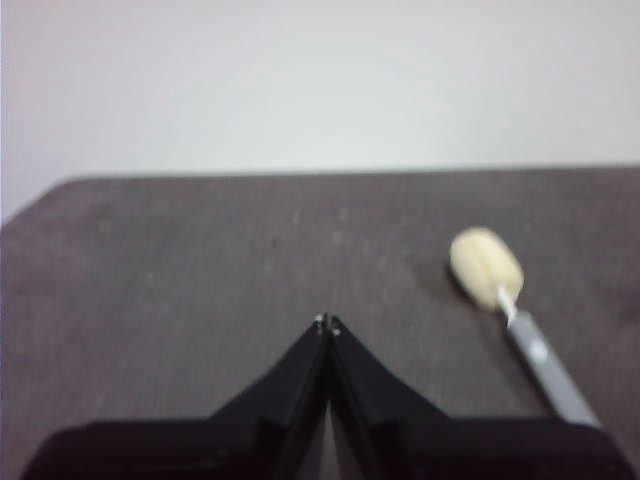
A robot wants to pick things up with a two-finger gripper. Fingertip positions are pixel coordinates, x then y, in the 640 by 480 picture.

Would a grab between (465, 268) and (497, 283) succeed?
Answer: No

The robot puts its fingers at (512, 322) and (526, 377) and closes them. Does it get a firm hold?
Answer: No

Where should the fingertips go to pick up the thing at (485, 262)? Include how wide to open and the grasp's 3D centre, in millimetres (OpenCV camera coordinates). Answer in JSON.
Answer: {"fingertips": [[474, 323], [540, 325]], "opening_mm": 55, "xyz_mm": [152, 71, 386]}

